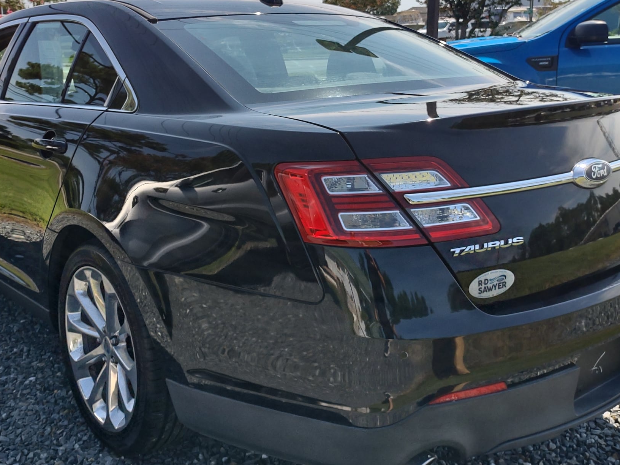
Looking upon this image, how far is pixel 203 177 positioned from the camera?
198 cm

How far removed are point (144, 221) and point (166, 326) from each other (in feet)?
1.05

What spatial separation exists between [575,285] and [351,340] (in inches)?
26.9

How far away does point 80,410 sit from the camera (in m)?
2.62

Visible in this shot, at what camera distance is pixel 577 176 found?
6.46ft

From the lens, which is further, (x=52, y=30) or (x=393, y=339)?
(x=52, y=30)

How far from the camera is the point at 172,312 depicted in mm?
2097

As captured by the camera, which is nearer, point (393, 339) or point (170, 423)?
point (393, 339)

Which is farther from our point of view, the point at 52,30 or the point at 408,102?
the point at 52,30

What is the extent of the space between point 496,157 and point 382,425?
2.37ft

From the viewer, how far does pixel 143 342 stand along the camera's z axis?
7.26 ft

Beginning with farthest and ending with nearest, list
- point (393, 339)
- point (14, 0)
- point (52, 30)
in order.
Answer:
1. point (14, 0)
2. point (52, 30)
3. point (393, 339)

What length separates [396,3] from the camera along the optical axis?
69490 mm

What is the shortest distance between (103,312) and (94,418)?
1.27 feet

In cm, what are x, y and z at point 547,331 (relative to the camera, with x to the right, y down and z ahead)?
(60, 25, 188)

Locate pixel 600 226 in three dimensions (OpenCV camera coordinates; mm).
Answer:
(801, -20, 2035)

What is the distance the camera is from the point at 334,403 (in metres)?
1.79

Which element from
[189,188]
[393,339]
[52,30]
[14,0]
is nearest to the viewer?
[393,339]

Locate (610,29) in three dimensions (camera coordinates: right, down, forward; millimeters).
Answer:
(2679, -1820, 6473)

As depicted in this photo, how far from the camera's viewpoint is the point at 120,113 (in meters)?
2.43

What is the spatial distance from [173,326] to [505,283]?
3.09 feet

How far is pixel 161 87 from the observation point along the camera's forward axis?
2334 mm

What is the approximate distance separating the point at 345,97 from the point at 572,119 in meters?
0.69
